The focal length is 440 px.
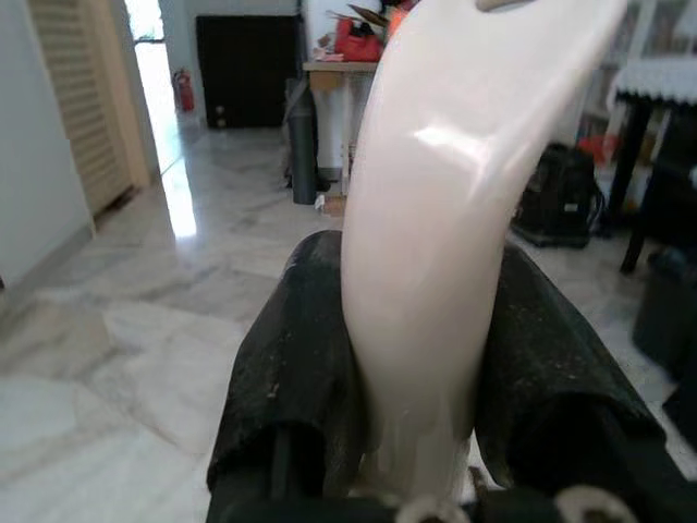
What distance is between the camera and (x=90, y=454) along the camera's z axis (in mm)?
938

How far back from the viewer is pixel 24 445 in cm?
96.1

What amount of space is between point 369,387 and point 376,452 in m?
0.012

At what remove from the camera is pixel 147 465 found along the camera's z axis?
3.012 feet

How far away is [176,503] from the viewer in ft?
2.798

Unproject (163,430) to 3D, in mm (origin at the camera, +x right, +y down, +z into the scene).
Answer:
(-420, 397, 994)

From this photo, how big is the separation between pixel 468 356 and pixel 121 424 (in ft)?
3.791

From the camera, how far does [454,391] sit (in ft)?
0.204

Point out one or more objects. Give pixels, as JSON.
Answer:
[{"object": "white dustpan handle", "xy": [457, 197]}]

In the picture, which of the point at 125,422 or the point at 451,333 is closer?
the point at 451,333

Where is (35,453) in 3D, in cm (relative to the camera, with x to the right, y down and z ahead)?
(-66.9, 42.3, 94.0)

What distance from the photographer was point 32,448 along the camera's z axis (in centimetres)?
95.3

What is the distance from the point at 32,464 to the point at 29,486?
0.053 metres

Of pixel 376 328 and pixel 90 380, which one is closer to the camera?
pixel 376 328

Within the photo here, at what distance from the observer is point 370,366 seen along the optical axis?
0.061 m

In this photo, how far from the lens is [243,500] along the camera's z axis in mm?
75

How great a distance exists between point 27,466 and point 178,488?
0.326 meters
